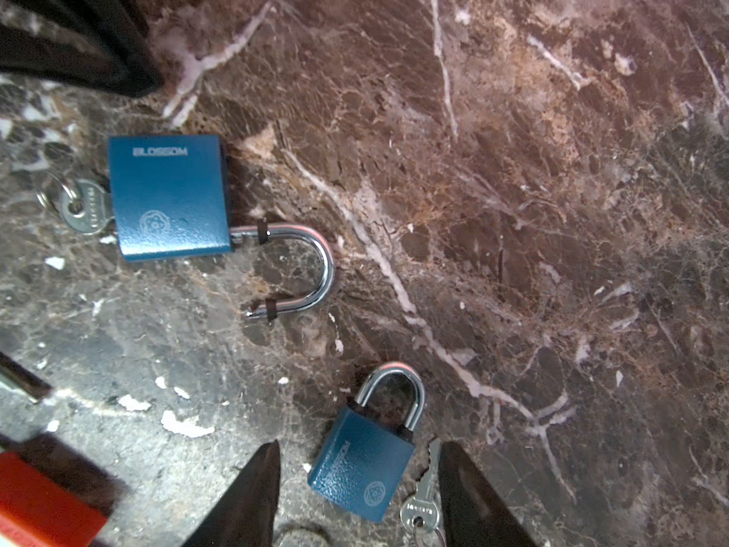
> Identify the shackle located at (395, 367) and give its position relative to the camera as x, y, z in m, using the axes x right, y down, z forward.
(0.018, 0.037, 0.142)
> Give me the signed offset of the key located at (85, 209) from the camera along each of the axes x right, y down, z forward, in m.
(-0.109, -0.027, 0.124)
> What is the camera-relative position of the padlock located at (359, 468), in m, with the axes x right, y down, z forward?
(0.001, 0.075, 0.132)
